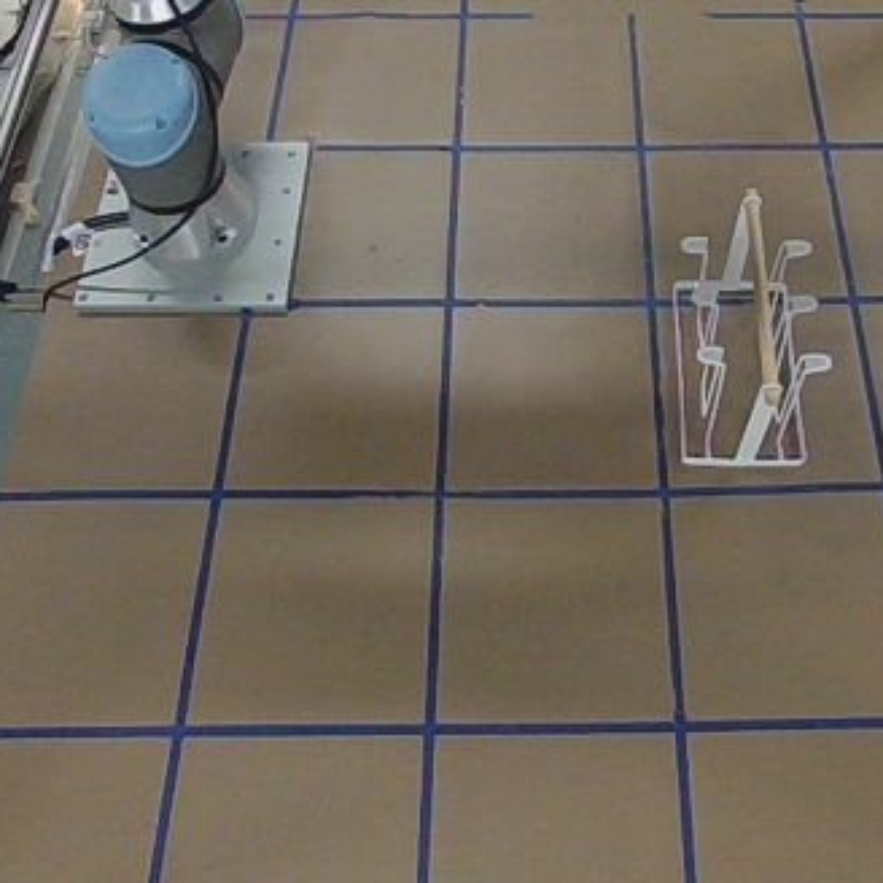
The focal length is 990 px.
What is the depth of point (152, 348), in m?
1.15
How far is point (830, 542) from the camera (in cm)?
103.0
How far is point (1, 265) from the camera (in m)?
2.18
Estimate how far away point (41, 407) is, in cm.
111.6
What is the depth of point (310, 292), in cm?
119.0
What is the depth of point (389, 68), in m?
1.36
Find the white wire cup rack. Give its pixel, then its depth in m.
(741, 380), 1.112 m
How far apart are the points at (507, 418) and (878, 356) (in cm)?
43.1
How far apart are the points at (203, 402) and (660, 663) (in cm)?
57.5
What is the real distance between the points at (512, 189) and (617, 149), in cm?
15.2
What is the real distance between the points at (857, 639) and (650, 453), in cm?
27.9
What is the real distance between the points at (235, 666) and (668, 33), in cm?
99.2
